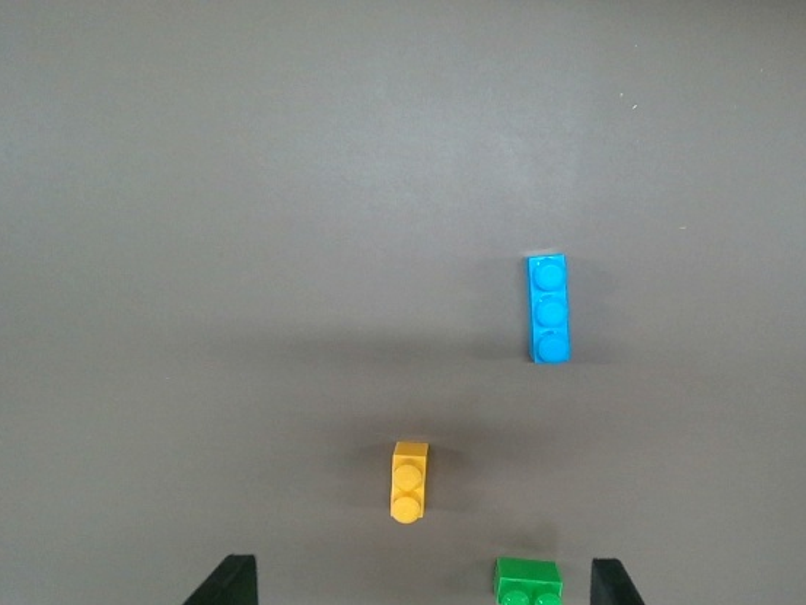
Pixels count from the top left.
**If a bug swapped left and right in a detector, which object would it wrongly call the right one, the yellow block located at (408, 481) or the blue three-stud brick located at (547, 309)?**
The yellow block.

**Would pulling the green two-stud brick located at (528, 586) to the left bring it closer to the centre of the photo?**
Yes.

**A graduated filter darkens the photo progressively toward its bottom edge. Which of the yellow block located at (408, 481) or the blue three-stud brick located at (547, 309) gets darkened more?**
The yellow block.

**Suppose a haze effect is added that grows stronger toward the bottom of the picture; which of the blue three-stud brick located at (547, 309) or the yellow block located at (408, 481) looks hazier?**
The yellow block.

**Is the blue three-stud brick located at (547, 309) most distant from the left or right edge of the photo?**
Left.

